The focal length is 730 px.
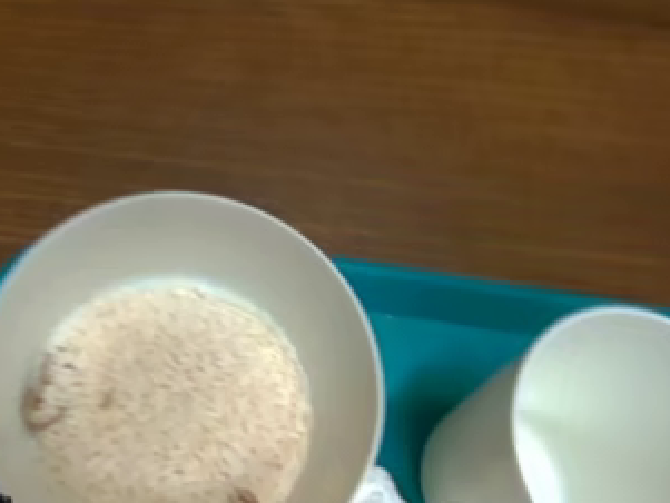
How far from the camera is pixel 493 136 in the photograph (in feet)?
1.12

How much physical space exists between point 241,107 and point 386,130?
64 mm

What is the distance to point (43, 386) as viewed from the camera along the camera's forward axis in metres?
0.22

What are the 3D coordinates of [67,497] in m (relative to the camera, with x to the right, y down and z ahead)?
(-0.079, 0.073, 0.203)

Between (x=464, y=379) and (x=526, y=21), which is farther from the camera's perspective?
(x=526, y=21)

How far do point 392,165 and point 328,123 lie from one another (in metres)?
0.03

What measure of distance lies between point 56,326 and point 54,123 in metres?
0.10

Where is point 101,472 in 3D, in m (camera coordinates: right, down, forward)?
(-0.072, 0.068, 0.212)

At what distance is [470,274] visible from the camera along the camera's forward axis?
0.31m

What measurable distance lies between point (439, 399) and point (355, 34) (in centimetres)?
17.1

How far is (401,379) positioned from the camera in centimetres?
27.7

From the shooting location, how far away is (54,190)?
0.883 feet

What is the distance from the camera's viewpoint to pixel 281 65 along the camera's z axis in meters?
0.32

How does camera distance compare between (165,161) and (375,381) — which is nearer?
(375,381)

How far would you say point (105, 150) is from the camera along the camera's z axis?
0.926ft

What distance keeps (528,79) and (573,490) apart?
0.19 metres

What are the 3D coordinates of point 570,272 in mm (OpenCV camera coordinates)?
(98, 9, 323)

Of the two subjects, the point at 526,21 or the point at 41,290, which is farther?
the point at 526,21

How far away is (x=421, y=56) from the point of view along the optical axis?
34.8cm

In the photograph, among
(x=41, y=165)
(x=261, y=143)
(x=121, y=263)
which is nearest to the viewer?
(x=121, y=263)

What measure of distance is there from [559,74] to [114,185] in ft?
0.72

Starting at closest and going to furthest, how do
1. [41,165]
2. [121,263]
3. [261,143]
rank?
1. [121,263]
2. [41,165]
3. [261,143]

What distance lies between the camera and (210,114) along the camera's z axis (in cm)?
30.3
